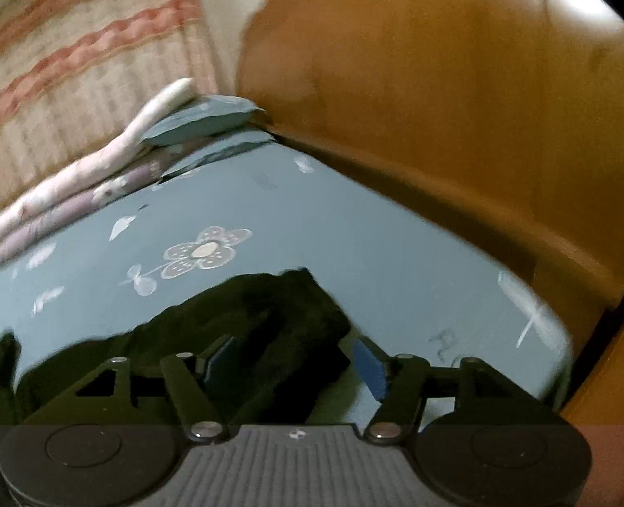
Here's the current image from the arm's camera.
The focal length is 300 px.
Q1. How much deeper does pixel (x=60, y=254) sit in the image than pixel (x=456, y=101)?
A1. 35.0 cm

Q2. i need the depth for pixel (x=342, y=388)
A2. 20.9 cm

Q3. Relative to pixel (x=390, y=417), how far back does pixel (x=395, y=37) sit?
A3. 28.5 cm

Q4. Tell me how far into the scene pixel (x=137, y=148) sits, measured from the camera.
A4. 90.7 cm

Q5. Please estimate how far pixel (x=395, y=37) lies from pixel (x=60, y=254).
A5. 93.6 cm

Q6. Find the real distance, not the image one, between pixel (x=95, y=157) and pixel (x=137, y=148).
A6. 18.6 cm

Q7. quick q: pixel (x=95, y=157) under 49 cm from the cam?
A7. No

